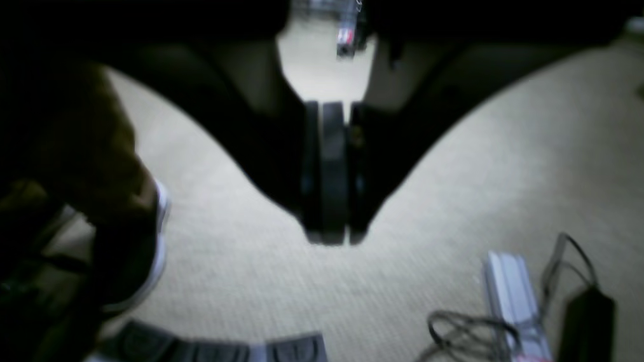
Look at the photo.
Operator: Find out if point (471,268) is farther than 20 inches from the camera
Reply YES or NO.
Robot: YES.
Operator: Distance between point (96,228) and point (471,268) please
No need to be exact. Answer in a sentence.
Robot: The real-world distance between point (96,228) and point (471,268) is approximately 29 inches.
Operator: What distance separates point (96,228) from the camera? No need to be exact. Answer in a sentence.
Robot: The depth of point (96,228) is 27 inches.
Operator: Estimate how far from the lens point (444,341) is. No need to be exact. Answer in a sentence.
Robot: The distance between the lens and point (444,341) is 22 inches.
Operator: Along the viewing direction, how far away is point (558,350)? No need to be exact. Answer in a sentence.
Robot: Point (558,350) has a depth from the camera of 21 inches.
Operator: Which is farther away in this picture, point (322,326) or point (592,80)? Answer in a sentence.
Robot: Of point (322,326) and point (592,80), the more remote from the camera is point (592,80).
